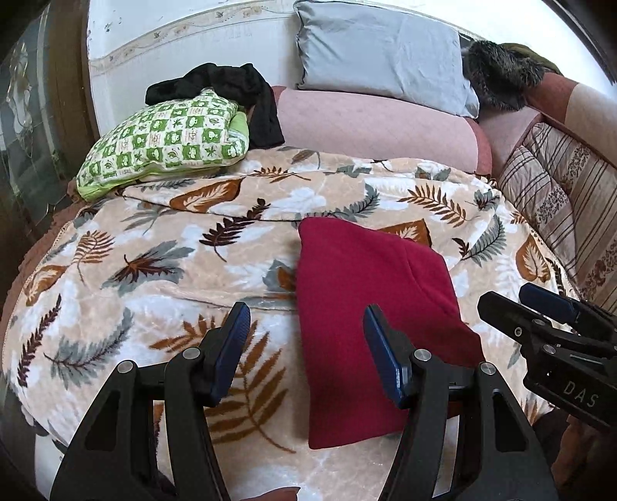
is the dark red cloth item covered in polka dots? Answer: No, it's plain dark red.
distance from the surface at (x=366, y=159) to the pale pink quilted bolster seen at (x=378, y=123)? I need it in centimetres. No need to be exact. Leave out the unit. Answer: 11
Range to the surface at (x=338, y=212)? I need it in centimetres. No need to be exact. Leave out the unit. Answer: 42
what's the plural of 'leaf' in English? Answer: The plural of 'leaf' is 'leaves'.
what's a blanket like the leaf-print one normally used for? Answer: It's normally used to keep someone warm in bed or to cover a bed.
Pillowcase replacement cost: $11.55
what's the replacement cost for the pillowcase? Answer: The pillowcase replacement cost is $11.55.
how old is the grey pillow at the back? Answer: Can't tell its age from a photo.
